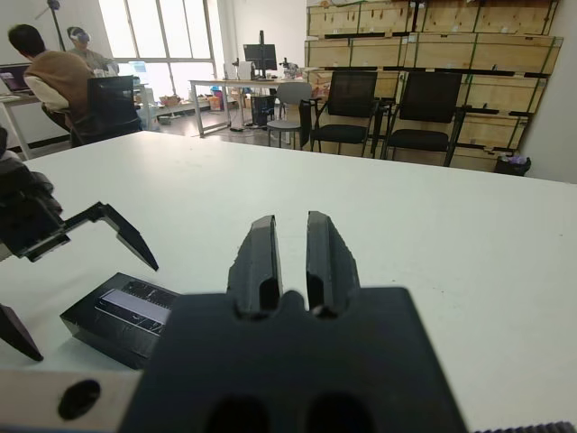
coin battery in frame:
No.
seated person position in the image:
<64, 73>
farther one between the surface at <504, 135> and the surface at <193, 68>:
surface at <193, 68>
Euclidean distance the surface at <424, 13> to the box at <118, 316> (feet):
10
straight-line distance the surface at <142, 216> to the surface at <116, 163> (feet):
1
